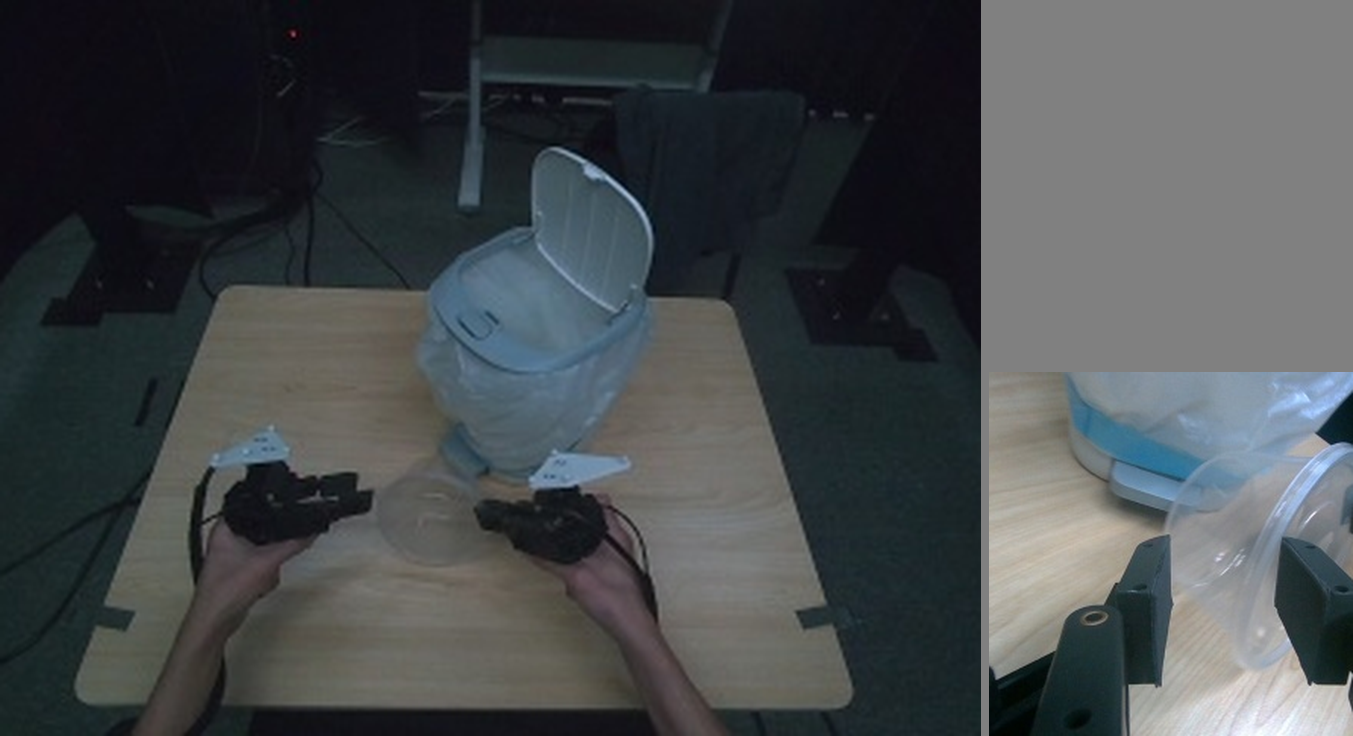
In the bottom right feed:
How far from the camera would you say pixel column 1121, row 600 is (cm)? 7.7
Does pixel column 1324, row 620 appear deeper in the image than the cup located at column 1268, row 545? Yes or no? No.
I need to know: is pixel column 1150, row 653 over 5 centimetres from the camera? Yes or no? Yes.
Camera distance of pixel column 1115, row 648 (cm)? 6.2
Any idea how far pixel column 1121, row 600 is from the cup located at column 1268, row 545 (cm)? 6.8
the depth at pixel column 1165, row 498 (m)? 0.234
